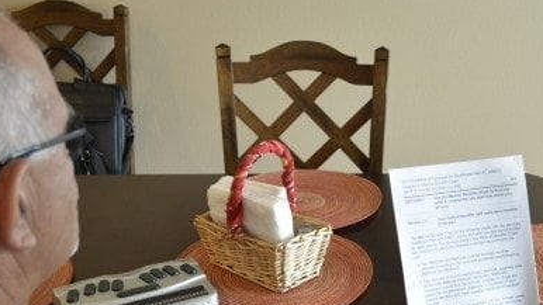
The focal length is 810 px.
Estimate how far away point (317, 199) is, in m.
1.802
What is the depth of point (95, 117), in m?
2.396
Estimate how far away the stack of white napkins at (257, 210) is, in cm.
133.7
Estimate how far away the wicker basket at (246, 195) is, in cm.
137.9
